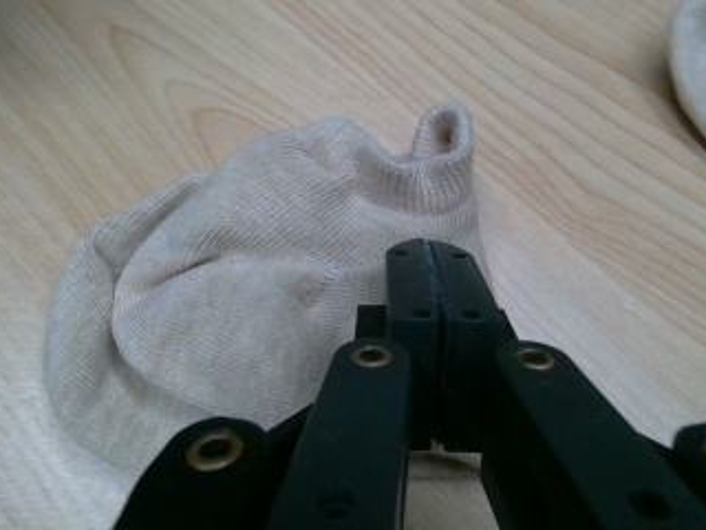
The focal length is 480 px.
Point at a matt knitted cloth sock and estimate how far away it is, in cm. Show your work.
Position in the image: (219, 281)
Endpoints: (49, 393), (471, 177)
Size in the image = sqrt((471 - 49)**2 + (393 - 177)**2) = 474 px
Physical size ~ 9.3 cm
Depth = focal length * physical size / size in the image = 480 * 9.3 / 474 = 9.4 cm
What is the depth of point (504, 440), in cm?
6.7
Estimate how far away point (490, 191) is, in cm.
13.3
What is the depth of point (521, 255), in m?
0.125
